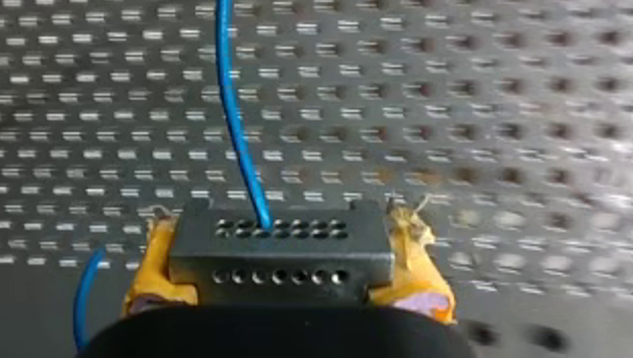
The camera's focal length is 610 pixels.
How much more depth does the point at x=192, y=19 have than the black connector located at x=275, y=255? Answer in a sentence. -> That's about 21.1 cm.
